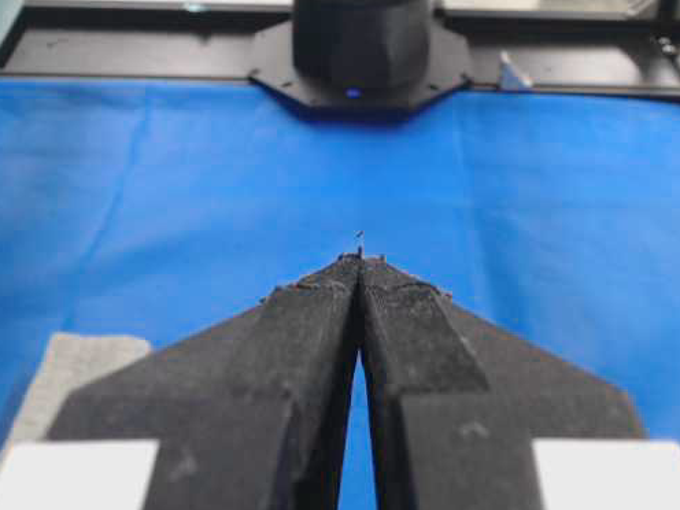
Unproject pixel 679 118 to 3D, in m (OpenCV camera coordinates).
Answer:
(0.300, -0.121, 0.765)

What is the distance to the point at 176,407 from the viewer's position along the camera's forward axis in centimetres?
9.1

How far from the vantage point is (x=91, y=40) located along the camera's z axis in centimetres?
88.2

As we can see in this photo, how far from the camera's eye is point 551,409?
8.8 cm

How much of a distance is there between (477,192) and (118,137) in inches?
11.95

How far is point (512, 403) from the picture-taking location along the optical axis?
0.090m

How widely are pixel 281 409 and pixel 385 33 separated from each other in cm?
68.1

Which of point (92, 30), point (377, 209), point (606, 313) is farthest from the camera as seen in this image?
point (92, 30)

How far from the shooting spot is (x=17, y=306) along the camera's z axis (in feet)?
1.823

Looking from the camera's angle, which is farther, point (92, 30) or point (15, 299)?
point (92, 30)

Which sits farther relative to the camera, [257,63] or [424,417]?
[257,63]

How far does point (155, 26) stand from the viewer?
911mm

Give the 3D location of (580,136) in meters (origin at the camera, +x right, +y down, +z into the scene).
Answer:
(0.204, -0.101, 0.736)

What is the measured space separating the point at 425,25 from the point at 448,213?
0.706 ft

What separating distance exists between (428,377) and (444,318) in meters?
0.023

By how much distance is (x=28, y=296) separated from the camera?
0.564 meters

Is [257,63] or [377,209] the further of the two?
[257,63]

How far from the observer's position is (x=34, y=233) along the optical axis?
24.48 inches

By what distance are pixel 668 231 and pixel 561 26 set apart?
0.371 metres

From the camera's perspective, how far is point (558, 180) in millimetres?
676

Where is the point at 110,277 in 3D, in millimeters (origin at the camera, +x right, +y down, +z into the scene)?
(-152, 15, 581)

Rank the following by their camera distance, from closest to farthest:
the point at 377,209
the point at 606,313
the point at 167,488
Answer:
the point at 167,488
the point at 606,313
the point at 377,209

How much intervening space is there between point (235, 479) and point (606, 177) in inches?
25.32
